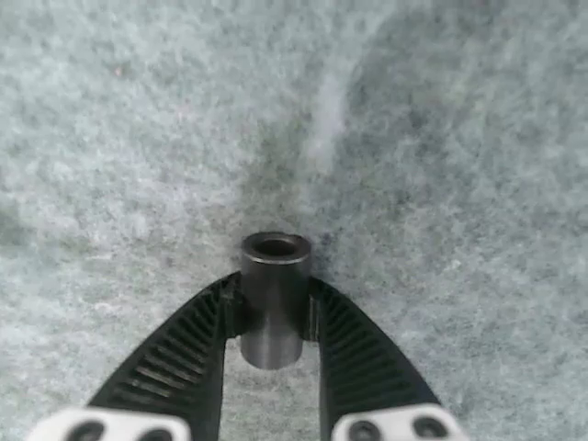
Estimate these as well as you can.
Query: Judging by the image, how wide do you think the dark sleeve is?
A) 1.8 centimetres B) 3.8 centimetres
Result: A
Query: Quick question, how long is the dark sleeve?
A) 3.9 centimetres B) 2.1 centimetres
Result: A
Query: what depth is the dark sleeve at
A) 17.1 centimetres B) 11.1 centimetres
Result: B
